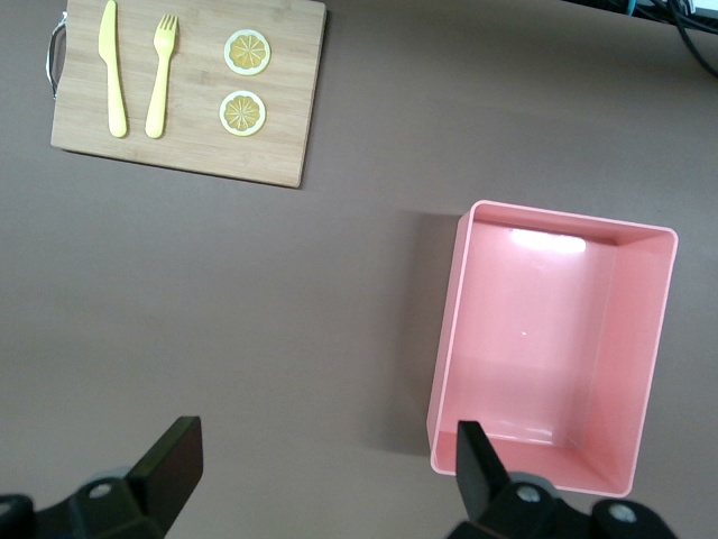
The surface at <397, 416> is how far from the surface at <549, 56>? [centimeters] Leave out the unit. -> 52.8
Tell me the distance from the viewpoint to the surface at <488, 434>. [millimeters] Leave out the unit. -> 607
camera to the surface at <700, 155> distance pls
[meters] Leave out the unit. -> 0.583
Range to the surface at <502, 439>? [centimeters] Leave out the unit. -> 60.4
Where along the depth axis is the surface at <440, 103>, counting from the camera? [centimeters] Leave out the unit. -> 57.8
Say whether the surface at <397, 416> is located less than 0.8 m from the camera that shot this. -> Yep
